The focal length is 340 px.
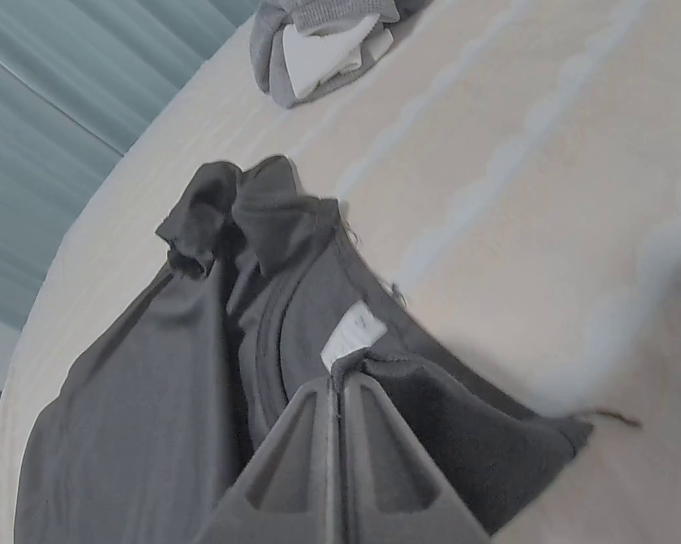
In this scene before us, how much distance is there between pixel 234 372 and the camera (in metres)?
0.180

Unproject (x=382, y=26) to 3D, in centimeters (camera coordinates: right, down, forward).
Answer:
(3.5, -19.3, 22.9)

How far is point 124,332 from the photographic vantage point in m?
0.293

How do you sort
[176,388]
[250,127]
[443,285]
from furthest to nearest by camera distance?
[250,127]
[176,388]
[443,285]

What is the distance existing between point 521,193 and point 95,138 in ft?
5.655

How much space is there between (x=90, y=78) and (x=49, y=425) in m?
1.412

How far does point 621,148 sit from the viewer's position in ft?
0.346

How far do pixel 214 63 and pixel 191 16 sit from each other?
57.0 centimetres

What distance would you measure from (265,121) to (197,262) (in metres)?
0.177

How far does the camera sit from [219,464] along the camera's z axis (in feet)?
0.471

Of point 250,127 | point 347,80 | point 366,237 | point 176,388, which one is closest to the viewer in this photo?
point 366,237

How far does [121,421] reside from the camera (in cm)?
23.4

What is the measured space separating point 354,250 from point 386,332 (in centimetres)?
4.9

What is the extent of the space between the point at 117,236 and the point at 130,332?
11.94 inches

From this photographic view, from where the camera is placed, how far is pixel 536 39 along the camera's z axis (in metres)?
0.150

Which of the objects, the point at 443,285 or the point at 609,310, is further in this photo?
the point at 443,285

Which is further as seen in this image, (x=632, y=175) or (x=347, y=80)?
(x=347, y=80)

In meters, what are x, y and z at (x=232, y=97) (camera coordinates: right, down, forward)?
(-0.166, -0.261, 0.461)

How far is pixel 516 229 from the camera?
125 mm

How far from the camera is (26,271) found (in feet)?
5.193

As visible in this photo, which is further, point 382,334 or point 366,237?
point 366,237

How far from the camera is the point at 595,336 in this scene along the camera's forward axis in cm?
9.4

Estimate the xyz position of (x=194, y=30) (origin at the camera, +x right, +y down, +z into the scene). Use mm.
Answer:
(-596, -952, 1092)
